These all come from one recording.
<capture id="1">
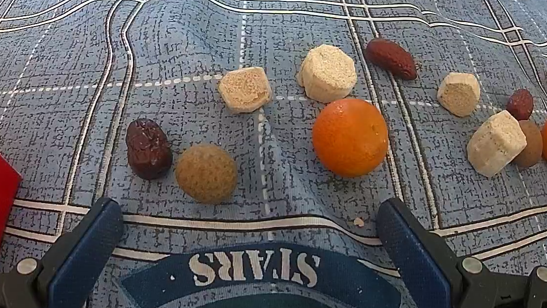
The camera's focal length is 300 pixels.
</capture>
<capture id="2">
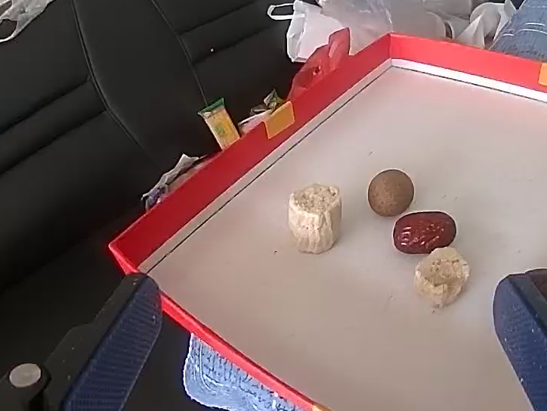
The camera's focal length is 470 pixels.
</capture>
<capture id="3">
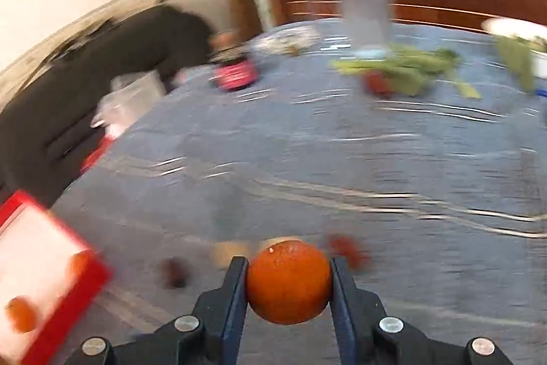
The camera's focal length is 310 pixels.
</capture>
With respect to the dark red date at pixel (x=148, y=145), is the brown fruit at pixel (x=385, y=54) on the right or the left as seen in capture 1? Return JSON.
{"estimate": "right"}
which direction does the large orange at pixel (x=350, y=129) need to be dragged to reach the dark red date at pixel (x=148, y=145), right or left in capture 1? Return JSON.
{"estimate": "left"}
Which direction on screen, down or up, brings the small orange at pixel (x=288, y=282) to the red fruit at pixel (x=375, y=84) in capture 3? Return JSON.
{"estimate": "up"}
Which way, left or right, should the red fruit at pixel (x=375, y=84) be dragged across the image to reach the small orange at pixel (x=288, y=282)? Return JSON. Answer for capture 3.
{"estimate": "left"}
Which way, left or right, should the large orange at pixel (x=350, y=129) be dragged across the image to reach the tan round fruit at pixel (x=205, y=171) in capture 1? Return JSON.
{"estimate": "left"}
